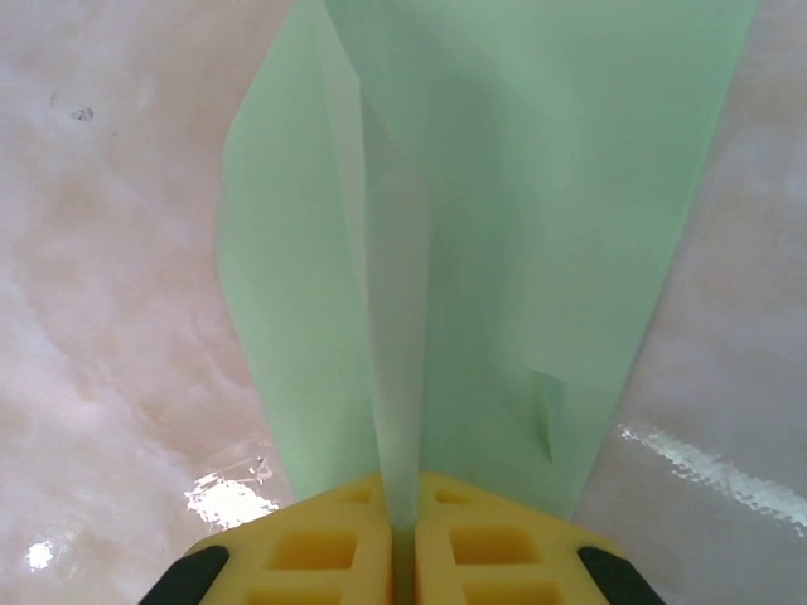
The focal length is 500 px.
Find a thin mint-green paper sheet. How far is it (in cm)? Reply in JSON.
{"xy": [460, 179], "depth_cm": 9.5}
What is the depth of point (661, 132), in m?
0.091
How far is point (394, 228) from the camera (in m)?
0.097
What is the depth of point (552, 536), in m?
0.066
